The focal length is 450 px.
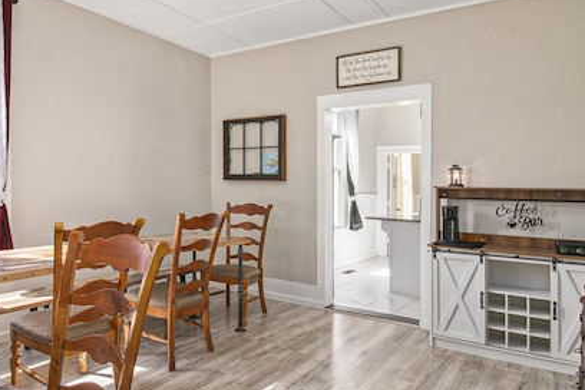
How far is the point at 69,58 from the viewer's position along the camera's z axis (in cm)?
366

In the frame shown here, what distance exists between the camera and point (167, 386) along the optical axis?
8.98 ft

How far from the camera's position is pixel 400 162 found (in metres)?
8.15

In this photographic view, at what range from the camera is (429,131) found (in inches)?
163

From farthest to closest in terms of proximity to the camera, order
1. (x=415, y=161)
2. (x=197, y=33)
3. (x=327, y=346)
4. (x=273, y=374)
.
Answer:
1. (x=415, y=161)
2. (x=197, y=33)
3. (x=327, y=346)
4. (x=273, y=374)

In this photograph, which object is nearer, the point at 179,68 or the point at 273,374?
the point at 273,374

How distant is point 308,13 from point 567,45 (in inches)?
79.6

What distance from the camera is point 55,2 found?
354 cm

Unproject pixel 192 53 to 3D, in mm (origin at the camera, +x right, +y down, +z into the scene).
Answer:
(-1151, -1616, 5098)

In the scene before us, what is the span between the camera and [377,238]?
842 cm

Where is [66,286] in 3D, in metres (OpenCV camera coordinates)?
(-0.79, 0.32, 1.51)

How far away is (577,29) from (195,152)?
3633 millimetres

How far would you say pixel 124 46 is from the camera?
13.7 ft

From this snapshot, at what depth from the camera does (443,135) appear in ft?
13.4

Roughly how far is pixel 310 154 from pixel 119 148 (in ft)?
6.28

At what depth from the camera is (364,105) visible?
4462 millimetres

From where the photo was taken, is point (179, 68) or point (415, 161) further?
point (415, 161)

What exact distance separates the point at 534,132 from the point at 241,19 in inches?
104

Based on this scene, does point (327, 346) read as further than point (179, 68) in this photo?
No

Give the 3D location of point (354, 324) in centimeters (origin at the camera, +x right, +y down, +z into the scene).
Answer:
(54, 116, 417)

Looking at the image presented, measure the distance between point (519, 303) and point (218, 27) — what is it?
11.6 ft

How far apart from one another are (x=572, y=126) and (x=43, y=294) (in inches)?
159

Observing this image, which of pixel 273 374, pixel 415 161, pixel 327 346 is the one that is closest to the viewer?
pixel 273 374
